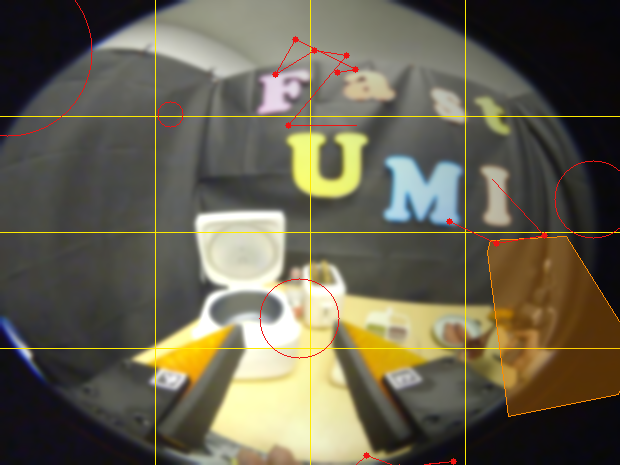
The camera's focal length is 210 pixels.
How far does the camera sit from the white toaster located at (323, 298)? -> 635mm
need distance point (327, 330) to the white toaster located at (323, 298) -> 154mm
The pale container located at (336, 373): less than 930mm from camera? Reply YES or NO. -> YES
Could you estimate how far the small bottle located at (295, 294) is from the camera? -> 674mm
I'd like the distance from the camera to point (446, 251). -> 824mm
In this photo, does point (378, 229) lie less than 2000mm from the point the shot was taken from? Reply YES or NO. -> YES
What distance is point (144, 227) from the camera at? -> 727mm
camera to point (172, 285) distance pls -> 871mm
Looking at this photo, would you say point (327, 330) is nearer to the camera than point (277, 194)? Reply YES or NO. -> YES
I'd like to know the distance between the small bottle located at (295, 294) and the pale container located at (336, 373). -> 339mm
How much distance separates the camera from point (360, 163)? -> 854mm
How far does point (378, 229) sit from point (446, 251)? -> 372mm
